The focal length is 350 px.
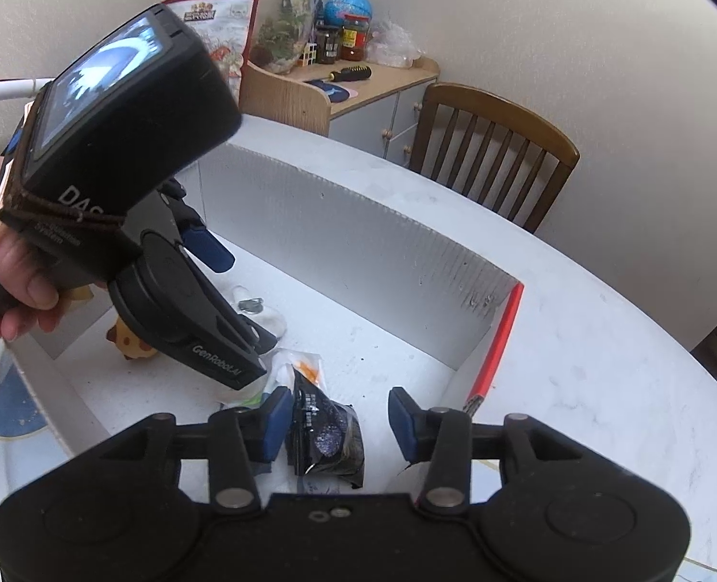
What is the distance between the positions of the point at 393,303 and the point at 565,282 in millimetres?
251

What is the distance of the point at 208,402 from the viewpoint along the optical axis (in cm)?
22.7

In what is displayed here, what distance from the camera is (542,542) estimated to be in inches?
1.57

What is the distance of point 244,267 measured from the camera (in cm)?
31.3

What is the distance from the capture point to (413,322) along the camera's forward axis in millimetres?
268

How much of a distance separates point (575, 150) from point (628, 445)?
769 mm

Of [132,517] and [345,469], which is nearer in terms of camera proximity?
[132,517]

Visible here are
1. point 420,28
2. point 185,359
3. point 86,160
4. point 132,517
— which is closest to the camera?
point 132,517

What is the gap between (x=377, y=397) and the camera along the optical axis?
0.25m

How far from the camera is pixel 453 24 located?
30.34 inches

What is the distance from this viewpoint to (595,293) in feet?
1.24

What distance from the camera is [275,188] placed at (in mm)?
260

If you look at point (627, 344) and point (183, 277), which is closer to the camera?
point (183, 277)

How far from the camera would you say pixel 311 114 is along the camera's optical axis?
1.688 ft

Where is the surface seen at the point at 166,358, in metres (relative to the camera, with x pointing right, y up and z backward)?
(-0.146, -0.050, -0.241)

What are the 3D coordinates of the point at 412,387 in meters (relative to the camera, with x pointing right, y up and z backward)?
(0.041, -0.072, -0.261)

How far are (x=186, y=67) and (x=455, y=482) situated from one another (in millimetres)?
108

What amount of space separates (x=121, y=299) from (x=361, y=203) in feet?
0.54

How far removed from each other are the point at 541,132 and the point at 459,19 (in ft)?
1.29

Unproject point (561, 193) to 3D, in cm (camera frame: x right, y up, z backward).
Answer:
(61.8, 30.2, -93.6)

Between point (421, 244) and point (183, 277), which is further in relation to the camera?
point (421, 244)

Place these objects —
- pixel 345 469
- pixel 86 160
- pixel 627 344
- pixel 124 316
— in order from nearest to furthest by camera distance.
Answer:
pixel 86 160 < pixel 124 316 < pixel 345 469 < pixel 627 344

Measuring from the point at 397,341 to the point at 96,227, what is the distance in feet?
0.78
